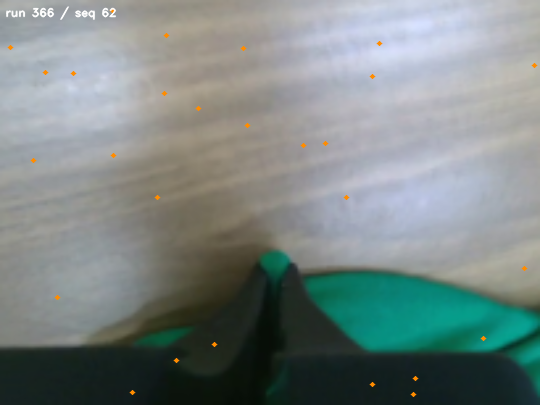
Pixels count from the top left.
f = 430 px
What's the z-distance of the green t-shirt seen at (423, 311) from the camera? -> 164 mm
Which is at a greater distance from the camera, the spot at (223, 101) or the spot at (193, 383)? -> the spot at (223, 101)
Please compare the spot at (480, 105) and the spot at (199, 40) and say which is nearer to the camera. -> the spot at (199, 40)
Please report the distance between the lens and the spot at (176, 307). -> 151 mm
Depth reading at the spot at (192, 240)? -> 144 mm
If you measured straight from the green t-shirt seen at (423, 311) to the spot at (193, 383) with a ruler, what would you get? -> 141 mm
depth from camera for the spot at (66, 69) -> 121 mm
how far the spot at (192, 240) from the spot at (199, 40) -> 62 mm
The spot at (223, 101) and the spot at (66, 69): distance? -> 43 mm
